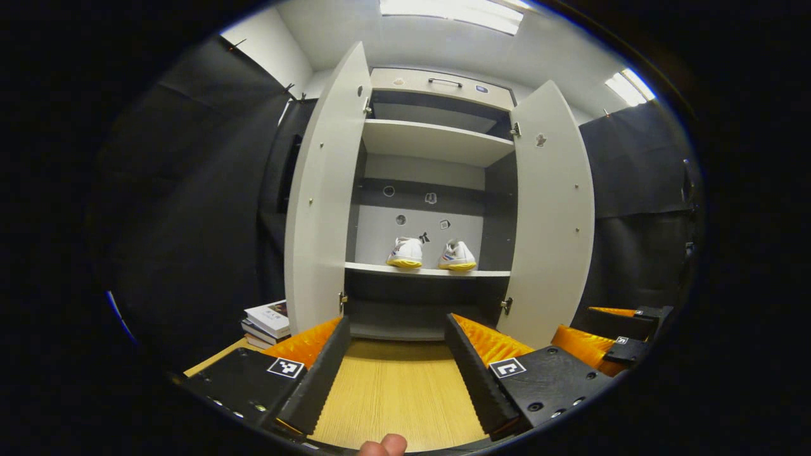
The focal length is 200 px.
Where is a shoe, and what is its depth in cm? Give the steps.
Pixel: (457, 260)
Endpoints: (443, 253), (473, 257)
Size in pixels = √((473 - 443)² + (257 - 253)²) = 30 px
Real size ≈ 7.9 cm
Depth = focal length × real size / size in pixels = 200 × 7.9 / 30 = 52.7 cm
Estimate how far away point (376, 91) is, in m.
0.537
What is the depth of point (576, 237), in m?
0.284
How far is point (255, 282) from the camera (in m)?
0.815
